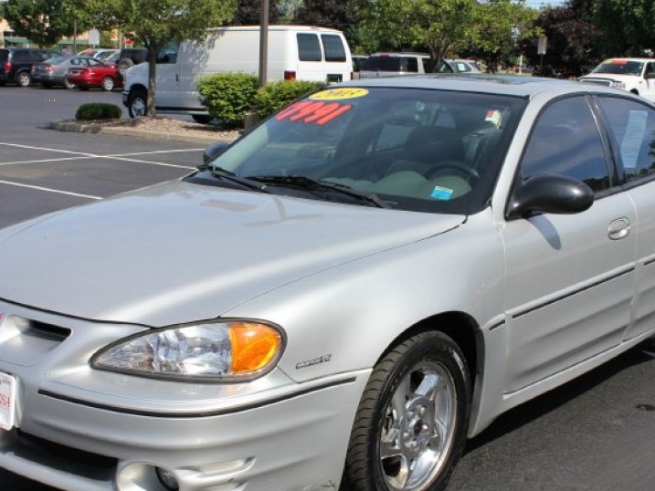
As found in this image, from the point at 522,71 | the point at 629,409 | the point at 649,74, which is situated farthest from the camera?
the point at 522,71

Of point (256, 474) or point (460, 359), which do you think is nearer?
point (256, 474)

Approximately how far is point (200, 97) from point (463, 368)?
19.0m

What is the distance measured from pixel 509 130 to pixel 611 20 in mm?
33729

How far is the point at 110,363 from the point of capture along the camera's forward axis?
3.10 metres

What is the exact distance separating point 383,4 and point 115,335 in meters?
22.7

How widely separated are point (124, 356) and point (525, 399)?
1.91 meters

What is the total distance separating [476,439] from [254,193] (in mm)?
1490

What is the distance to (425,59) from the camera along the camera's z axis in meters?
31.5

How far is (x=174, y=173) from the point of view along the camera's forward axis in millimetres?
14444

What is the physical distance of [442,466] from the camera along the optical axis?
12.5ft

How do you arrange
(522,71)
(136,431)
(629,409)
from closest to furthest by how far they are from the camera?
(136,431)
(629,409)
(522,71)

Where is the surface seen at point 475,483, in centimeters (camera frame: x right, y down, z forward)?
(60, 96, 407)

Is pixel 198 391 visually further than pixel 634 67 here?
No

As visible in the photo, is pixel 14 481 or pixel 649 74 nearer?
pixel 14 481

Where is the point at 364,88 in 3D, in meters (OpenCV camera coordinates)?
(0.18, -0.79, 5.09)

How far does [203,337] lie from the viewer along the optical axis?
311 cm

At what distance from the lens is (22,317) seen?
3287 millimetres

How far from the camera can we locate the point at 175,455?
2990 mm

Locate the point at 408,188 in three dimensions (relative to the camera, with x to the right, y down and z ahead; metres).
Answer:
(0.34, -0.24, 4.27)

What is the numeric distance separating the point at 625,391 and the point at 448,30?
2006cm

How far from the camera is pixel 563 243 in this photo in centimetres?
433

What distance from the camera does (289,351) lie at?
3.14 m
